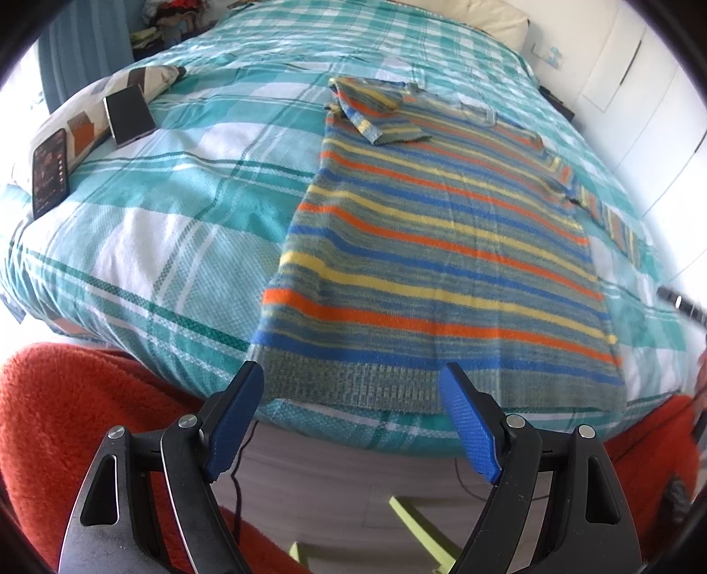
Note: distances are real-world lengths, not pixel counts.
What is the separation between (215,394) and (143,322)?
11.5 centimetres

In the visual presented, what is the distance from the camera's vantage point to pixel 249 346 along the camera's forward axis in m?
0.15

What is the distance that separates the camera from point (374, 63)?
46.1 centimetres

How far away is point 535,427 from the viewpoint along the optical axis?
0.16 meters

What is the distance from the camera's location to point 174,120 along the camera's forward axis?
0.884ft

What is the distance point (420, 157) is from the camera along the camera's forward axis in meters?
0.27

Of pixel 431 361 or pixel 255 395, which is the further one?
pixel 431 361

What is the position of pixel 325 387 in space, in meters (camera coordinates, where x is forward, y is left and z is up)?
(0.151, 0.014, -0.054)

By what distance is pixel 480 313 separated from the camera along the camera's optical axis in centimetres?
18.7

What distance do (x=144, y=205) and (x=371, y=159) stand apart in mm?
226

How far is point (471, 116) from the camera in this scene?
1.198 feet

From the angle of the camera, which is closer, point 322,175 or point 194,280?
point 194,280

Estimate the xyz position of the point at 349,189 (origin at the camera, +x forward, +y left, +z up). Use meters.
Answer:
(0.225, 0.000, 0.090)

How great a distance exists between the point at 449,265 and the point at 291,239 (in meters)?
0.12

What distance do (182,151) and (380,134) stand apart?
22.5 cm

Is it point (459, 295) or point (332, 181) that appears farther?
point (332, 181)

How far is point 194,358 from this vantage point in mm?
150
